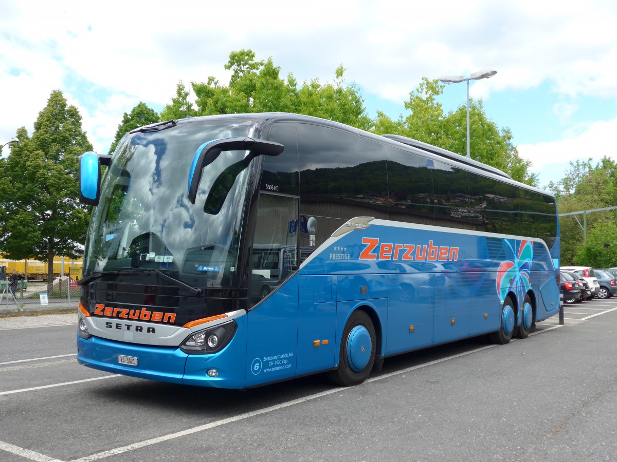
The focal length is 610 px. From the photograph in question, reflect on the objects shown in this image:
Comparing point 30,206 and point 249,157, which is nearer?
point 249,157

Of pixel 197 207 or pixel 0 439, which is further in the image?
pixel 197 207

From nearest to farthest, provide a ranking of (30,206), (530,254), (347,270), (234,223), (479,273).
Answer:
(234,223)
(347,270)
(479,273)
(530,254)
(30,206)

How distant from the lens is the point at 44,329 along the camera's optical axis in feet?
52.1

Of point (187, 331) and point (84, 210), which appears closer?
point (187, 331)

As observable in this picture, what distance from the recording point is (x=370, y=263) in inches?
346

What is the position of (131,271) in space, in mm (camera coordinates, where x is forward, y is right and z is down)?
(6711, -1963, 453)

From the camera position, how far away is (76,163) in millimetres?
34656

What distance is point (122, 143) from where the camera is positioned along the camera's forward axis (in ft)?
25.3

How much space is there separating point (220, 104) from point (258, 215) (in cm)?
2332

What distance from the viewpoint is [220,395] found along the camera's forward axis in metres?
7.69

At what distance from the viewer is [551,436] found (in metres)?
6.13

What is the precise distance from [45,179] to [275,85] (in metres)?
14.6

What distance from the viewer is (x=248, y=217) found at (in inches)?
259

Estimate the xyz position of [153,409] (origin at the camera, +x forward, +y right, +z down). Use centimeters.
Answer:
(673, -172, 199)

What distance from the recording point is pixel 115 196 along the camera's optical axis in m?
7.26

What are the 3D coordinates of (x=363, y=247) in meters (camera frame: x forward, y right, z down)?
(8.61, 0.79, 0.24)

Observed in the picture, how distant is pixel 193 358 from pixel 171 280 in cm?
85

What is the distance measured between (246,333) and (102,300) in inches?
70.3

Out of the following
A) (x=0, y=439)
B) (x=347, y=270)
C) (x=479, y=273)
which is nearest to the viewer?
(x=0, y=439)

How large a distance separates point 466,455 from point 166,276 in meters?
3.45

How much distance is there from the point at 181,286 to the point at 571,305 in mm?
29142

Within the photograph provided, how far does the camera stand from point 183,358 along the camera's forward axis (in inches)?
249
